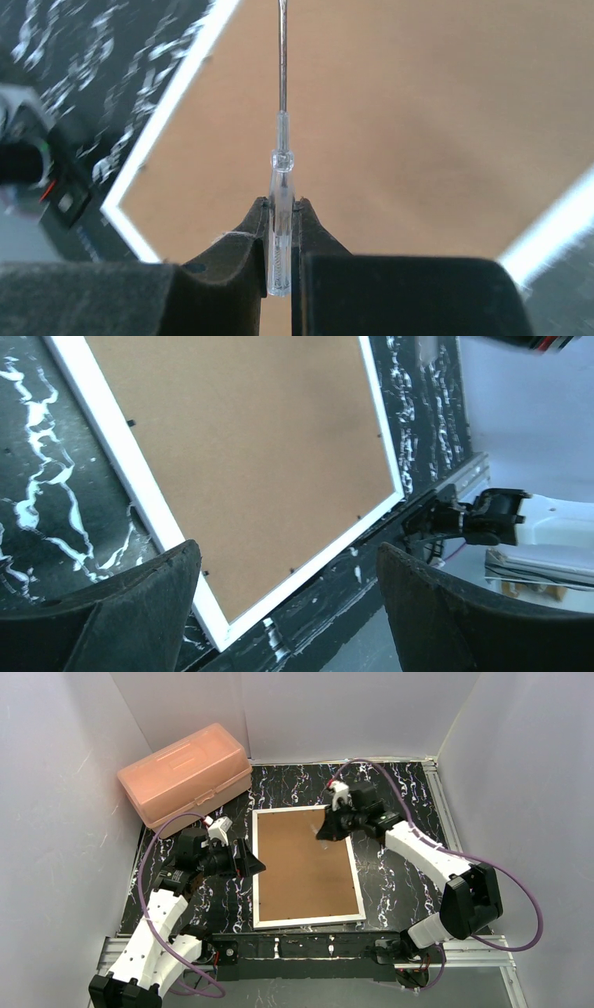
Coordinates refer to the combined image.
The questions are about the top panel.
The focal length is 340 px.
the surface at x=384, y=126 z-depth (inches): 10
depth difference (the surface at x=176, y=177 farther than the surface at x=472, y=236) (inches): 5
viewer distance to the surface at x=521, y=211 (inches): 9
